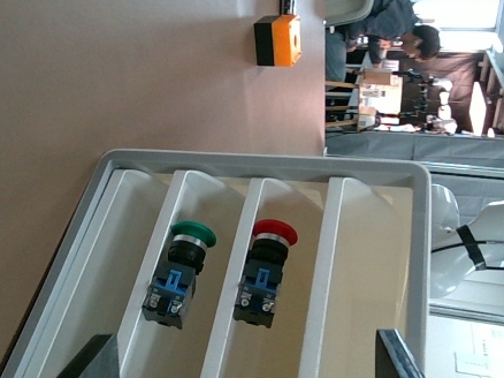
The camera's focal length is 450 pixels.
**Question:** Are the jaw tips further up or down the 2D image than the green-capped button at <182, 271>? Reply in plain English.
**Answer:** In the 2D image, the jaw tips appear further down.

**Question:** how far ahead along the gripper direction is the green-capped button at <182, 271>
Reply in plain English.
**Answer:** The forward offset of the green-capped button at <182, 271> from the gripper's fingertips along the approach axis is 17.1 cm.

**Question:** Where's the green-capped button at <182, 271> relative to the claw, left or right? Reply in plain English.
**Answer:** In the photo, the green-capped button at <182, 271> is found to the left of the gripper.

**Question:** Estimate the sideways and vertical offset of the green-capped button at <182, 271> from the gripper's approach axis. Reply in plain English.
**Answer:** The sideways and vertical offset from the gripper's axis to the green-capped button at <182, 271> is 6.2 cm to the left and 2.6 cm down.

